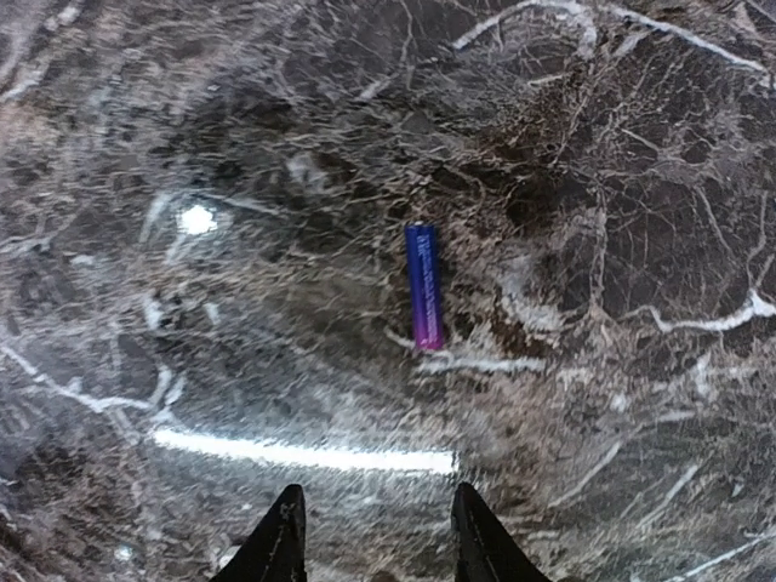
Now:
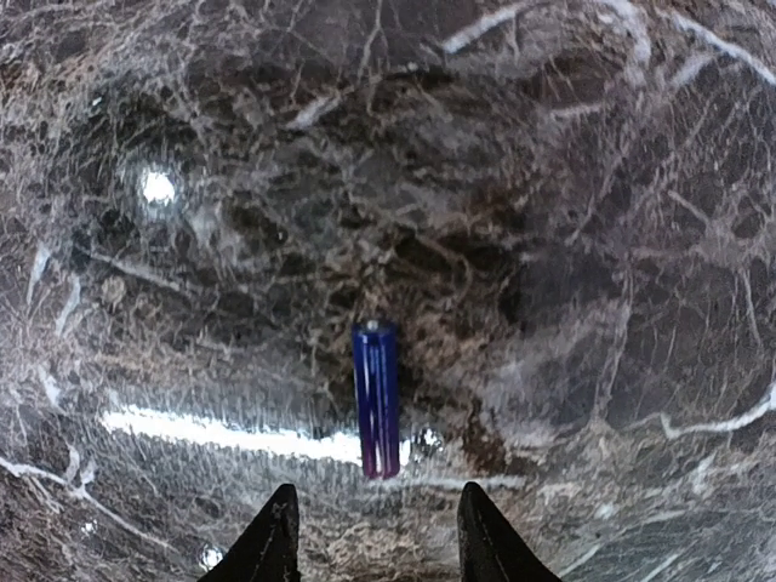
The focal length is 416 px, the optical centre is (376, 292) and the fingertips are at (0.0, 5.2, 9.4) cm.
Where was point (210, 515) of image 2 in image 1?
[285, 416]
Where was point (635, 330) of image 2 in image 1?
[613, 232]
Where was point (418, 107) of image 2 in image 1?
[440, 84]
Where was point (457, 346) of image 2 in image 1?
[479, 243]
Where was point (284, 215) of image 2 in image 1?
[355, 156]
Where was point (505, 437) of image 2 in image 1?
[523, 320]
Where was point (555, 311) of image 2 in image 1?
[548, 216]
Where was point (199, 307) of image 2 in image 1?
[291, 225]
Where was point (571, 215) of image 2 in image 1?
[550, 148]
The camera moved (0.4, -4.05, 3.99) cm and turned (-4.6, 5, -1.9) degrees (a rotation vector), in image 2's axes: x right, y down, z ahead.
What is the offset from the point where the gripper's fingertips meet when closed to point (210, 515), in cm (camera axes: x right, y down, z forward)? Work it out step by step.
In image 1: (285, 416)
Lens distortion: too large to triangulate
Depth by eye ≈ 12.1 cm
Right of the camera ≈ -5.7 cm
Down from the camera ≈ 7.7 cm
From the fingertips = (right, down, depth) − fingertips = (-5.7, 7.7, 12.1) − (0.0, 5.2, 9.4) = (-5.7, 2.5, 2.7) cm
Between the fingers? no
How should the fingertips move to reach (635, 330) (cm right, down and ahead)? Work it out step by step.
In image 1: (613, 232)
Lens distortion: too large to triangulate
Depth by eye ≈ 9.9 cm
Right of the camera ≈ 7.1 cm
Down from the camera ≈ 1.1 cm
From the fingertips = (right, down, depth) − fingertips = (7.1, 1.1, 9.9) − (0.0, 5.2, 9.4) = (7.1, -4.1, 0.5) cm
Between the fingers? no
